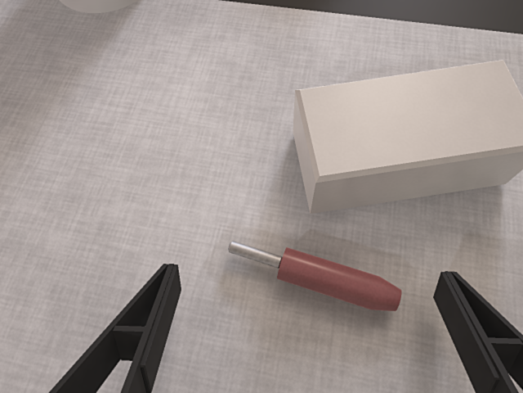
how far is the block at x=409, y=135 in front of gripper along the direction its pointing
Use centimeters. 2.5 cm.
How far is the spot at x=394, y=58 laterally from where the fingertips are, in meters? Right 0.039 m.
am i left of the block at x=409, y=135 Yes.
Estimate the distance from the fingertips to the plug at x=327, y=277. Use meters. 0.007 m.
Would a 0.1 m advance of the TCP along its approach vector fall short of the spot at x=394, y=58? No.
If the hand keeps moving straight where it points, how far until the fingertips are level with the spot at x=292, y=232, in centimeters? 2.3 cm.
